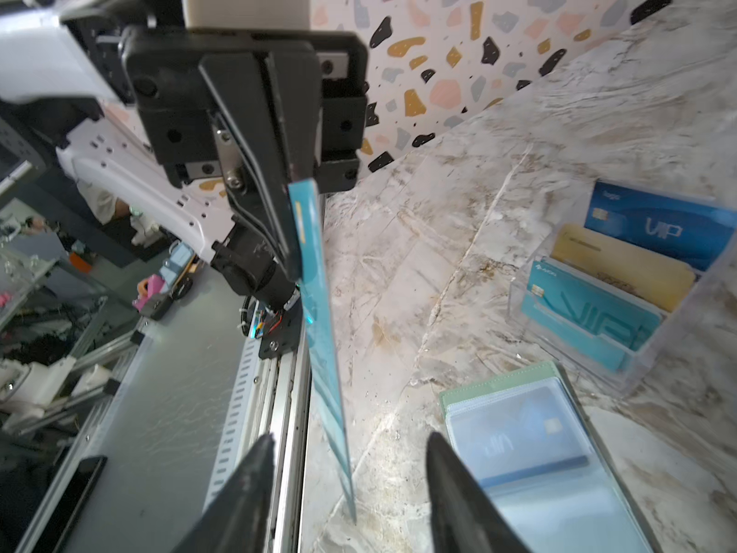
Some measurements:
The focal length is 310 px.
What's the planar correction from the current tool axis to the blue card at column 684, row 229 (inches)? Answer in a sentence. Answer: The move is 9.4 in to the right and 0.6 in up.
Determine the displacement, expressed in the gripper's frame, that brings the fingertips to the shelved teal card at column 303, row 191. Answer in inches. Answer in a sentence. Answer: Using the gripper's own axes, the move from the fingertips to the shelved teal card at column 303, row 191 is 0.5 in to the left, 2.5 in up and 1.5 in forward.
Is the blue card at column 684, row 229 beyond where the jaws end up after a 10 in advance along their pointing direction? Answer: nope
